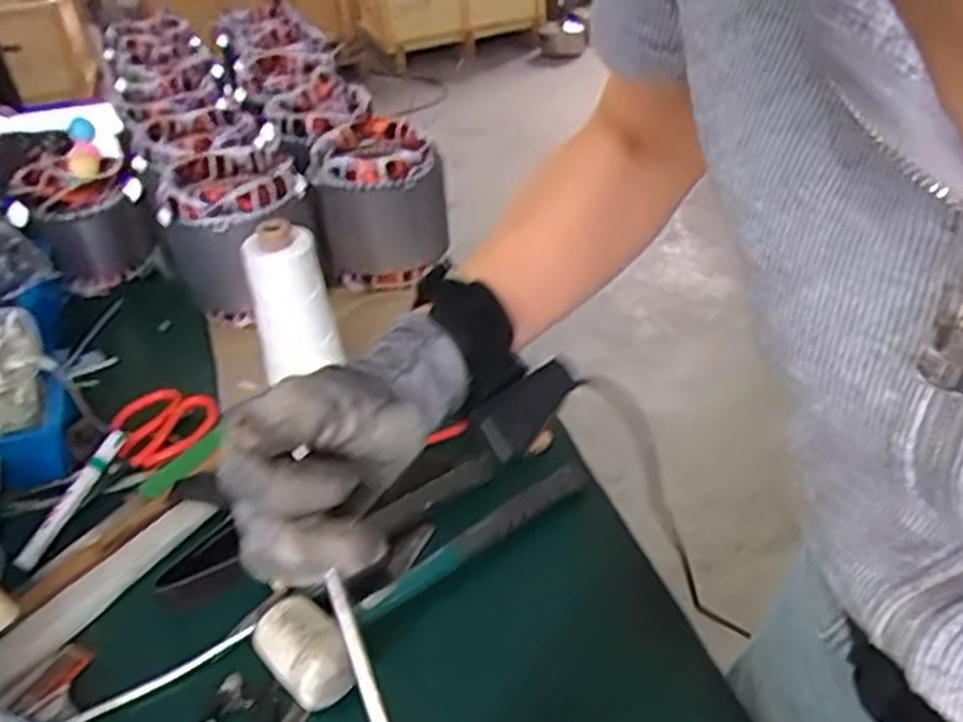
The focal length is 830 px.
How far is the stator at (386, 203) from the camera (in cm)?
98.4
